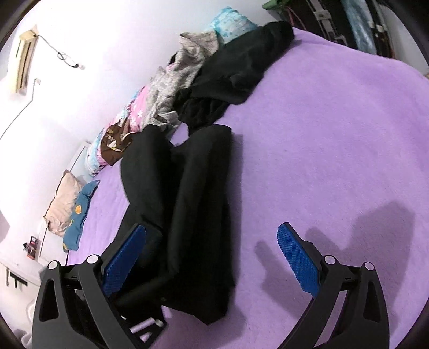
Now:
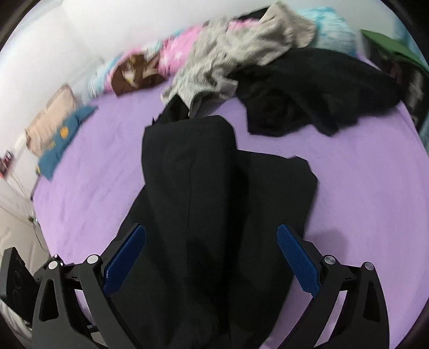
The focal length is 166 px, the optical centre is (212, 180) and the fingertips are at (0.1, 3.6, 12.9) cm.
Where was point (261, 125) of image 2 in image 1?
[194, 127]
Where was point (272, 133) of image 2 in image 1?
[203, 127]
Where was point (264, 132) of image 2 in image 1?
[198, 130]
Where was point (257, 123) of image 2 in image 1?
[191, 127]
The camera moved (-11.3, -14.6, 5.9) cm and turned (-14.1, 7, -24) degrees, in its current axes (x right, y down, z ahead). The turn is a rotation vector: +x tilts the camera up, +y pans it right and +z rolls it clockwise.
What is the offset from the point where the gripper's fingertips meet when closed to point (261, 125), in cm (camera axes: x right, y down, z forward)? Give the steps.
In image 1: (194, 127)
Lens distortion: small
Without the rotation = (194, 127) rotated by (14.1, -7, 24) degrees = (206, 69)
Disparity in y = 69 − 125 = -56 px
Pixels from centre = 69 − 180 = -111 px
Depth = (focal length × move down − pixels from centre × move ahead) / disparity = (166 × (-14.6) − (-111) × 5.9) / (-56) = (-2423.6 − (-654.9)) / (-56) = -1768.7 / (-56) = 31.6 cm
Right of the camera ≈ 10.0 cm
Down from the camera ≈ -11.3 cm
Offset = (right, down, depth) − fingertips = (10.0, -11.3, 31.6) − (0.1, 3.6, 12.9) = (9.9, -14.9, 18.7) cm
Between the fingers? no
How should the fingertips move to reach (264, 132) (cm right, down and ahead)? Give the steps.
In image 1: (198, 130)
Lens distortion: small
Without the rotation = (198, 130) rotated by (14.1, -7, 24) degrees = (209, 75)
Disparity in y = 75 − 132 = -57 px
Pixels from centre = 75 − 180 = -105 px
Depth = (focal length × move down − pixels from centre × move ahead) / disparity = (166 × (-14.6) − (-105) × 5.9) / (-57) = (-2423.6 − (-619.5)) / (-57) = -1804.1 / (-57) = 31.7 cm
Right of the camera ≈ 10.5 cm
Down from the camera ≈ -9.8 cm
Offset = (right, down, depth) − fingertips = (10.5, -9.8, 31.7) − (0.1, 3.6, 12.9) = (10.4, -13.4, 18.8) cm
Between the fingers? no
